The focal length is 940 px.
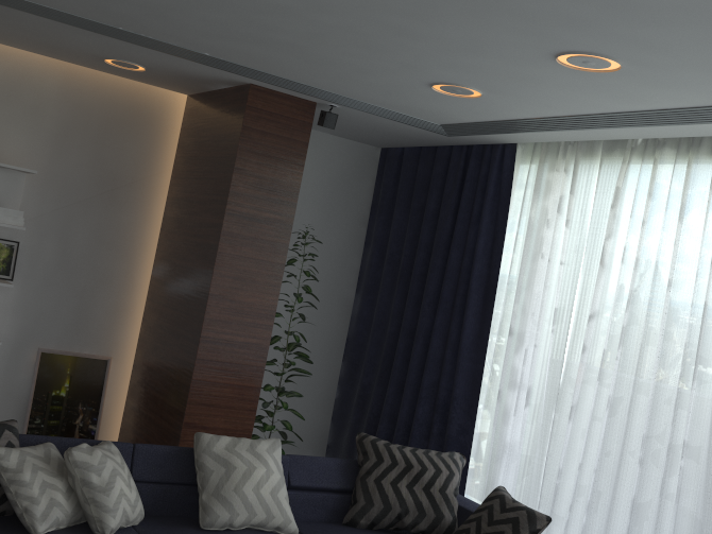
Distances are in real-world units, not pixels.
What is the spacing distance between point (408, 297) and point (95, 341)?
215 cm

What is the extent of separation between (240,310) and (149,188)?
1.37 meters

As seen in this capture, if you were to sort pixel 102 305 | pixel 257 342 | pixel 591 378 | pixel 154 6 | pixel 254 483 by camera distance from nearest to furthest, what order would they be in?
pixel 154 6 < pixel 254 483 < pixel 591 378 < pixel 257 342 < pixel 102 305

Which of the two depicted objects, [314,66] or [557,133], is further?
[557,133]

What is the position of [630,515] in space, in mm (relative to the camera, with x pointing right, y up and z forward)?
(1355, -1225, 4760)

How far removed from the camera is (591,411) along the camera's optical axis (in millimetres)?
5108

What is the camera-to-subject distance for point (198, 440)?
441cm

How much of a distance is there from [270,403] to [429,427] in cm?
112

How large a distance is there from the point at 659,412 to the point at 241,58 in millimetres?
2763

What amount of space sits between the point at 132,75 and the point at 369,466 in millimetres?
2937

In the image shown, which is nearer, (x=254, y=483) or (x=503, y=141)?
(x=254, y=483)

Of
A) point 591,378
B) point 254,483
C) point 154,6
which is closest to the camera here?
point 154,6

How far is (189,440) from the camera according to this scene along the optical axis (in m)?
5.48

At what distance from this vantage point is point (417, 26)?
11.8 feet

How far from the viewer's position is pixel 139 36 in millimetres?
4718

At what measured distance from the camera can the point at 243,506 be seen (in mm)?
4281

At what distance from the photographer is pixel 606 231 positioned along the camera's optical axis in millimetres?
5160

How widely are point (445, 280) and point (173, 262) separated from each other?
1777 millimetres

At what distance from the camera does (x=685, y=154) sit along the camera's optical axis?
4.90 meters

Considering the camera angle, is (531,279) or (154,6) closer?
(154,6)

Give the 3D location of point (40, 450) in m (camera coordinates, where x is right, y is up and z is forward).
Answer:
(-1.32, -0.77, 3.92)

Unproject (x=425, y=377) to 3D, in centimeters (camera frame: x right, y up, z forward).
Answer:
(45, -72, 621)

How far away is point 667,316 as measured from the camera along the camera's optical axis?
4.75m
